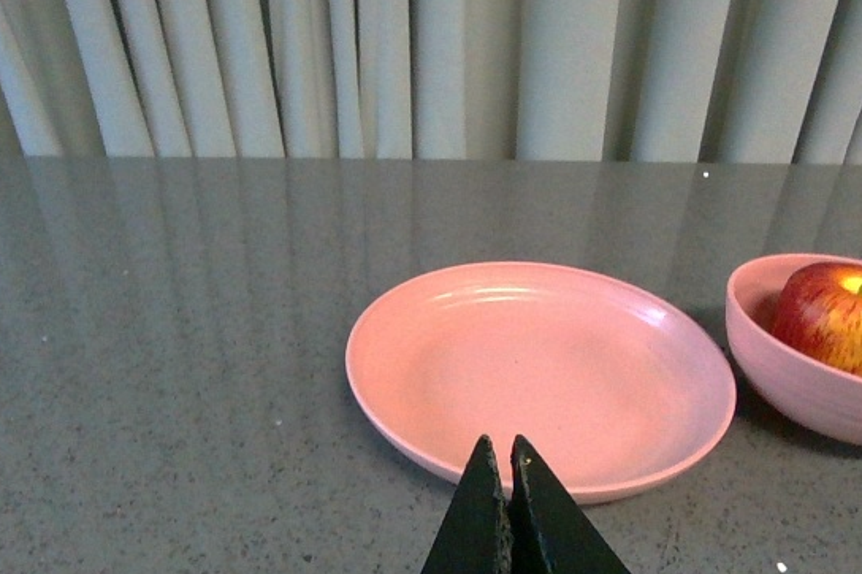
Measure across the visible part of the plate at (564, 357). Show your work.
Actual size ≈ 18.7 cm
Edges: (345, 358), (734, 402)
Size in the image = sqrt((734 - 345)^2 + (402 - 358)^2) = 391 px
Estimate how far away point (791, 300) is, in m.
0.329
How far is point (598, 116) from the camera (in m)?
0.681
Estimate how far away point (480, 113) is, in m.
0.693
